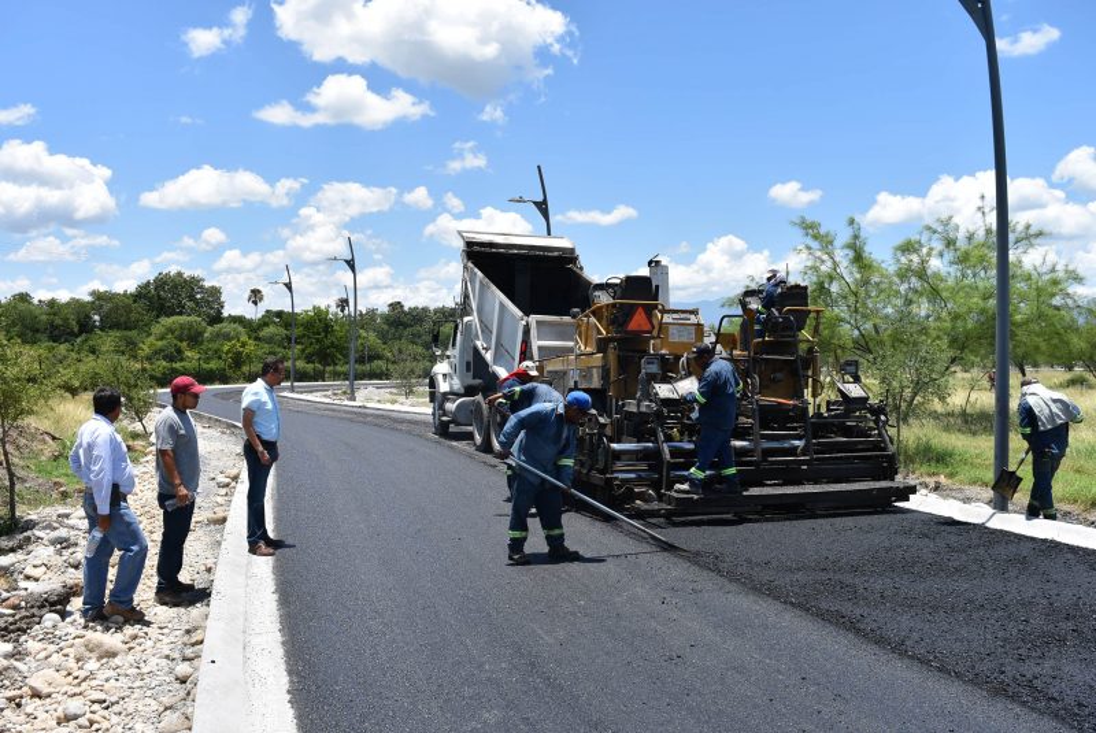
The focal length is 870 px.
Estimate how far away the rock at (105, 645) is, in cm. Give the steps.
Opposite edges: (81, 639), (124, 651)
True span ≈ 27.6 cm
Span in pixels = √((124 - 81)² + (651 - 639)²) = 45 px
Distance from the camera = focal length × true span / span in pixels = 870 × 27.6 / 45 = 533.6 cm
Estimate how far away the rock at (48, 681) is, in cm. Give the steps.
Opposite edges: (30, 692), (64, 678)
True span ≈ 20.6 cm
Span in pixels = √((64 - 30)² + (692 - 678)²) = 37 px
Distance from the camera = focal length × true span / span in pixels = 870 × 20.6 / 37 = 484.4 cm
